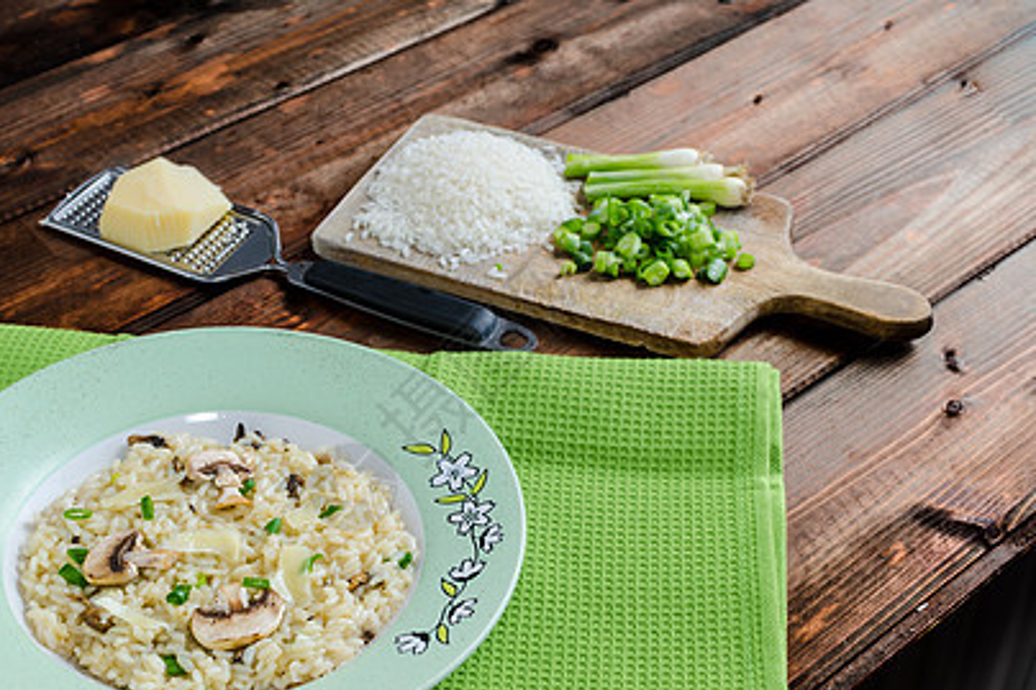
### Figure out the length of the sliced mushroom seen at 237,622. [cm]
about 3.7 cm

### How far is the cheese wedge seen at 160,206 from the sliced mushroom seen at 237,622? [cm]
about 30.4 cm

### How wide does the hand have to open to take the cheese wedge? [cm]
about 6.4 cm

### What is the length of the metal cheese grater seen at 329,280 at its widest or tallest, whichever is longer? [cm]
about 25.2 cm

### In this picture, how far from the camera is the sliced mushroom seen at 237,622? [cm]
about 79.9 cm

